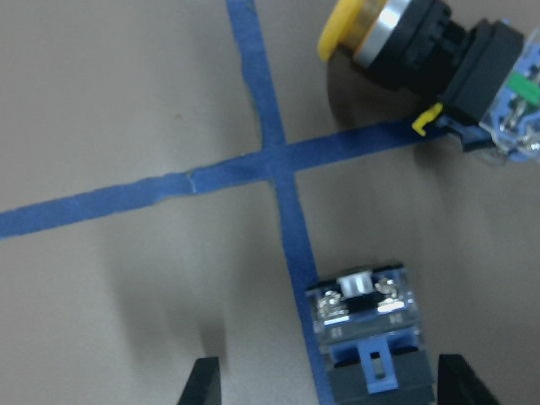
Tell me if the table located at (97, 87) is nearer to the camera than 12 in. Answer yes or no. It may not be in the frame, in which case answer "unknown". -> Yes.
For this image, determine the depth of point (477, 325). I need it in inches. -> It's roughly 6.4 in from the lens.
